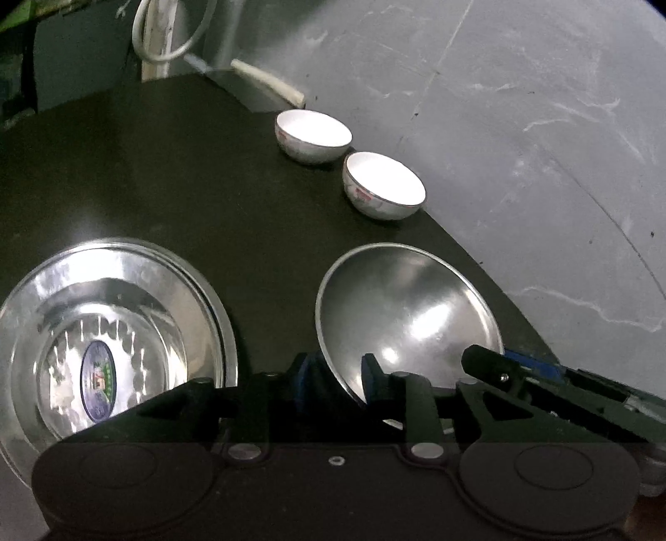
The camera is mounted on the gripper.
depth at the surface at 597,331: 24.3 centimetres
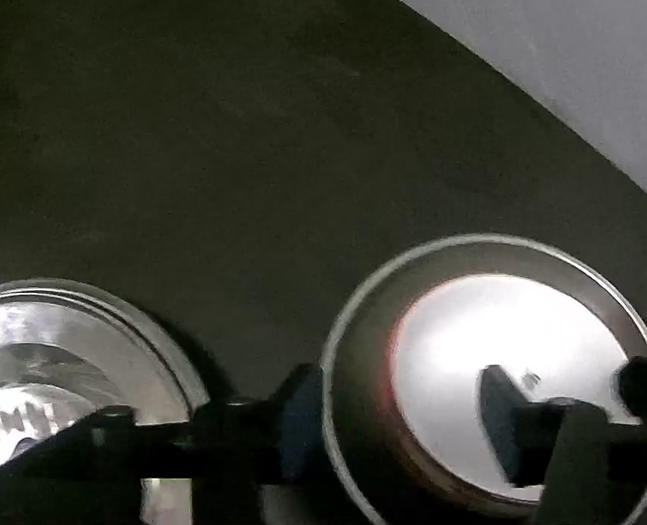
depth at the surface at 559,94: 32.8 centimetres
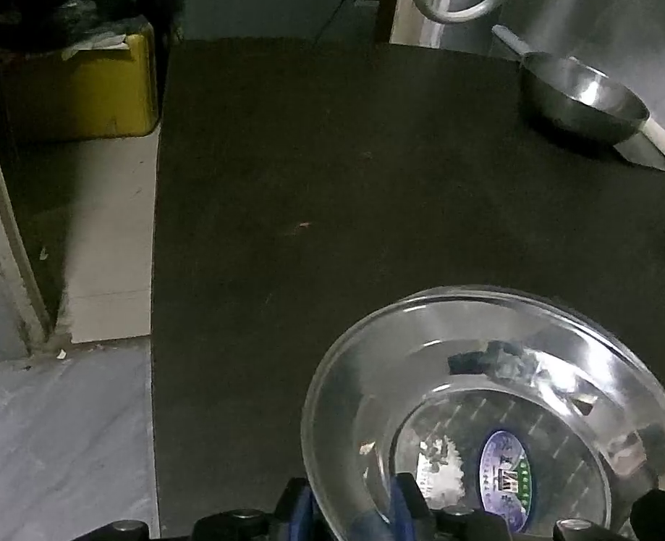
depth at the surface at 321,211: 33.2 centimetres
